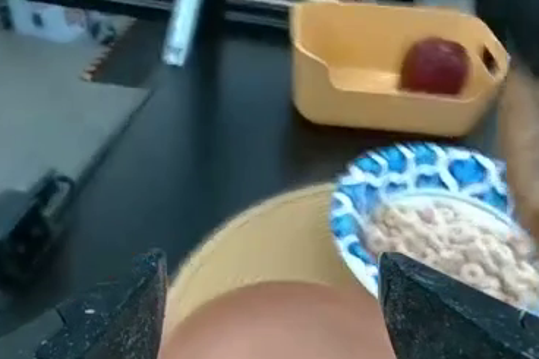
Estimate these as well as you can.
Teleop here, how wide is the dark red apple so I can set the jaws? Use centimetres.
about 6.0 cm
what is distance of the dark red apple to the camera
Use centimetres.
about 44.7 cm
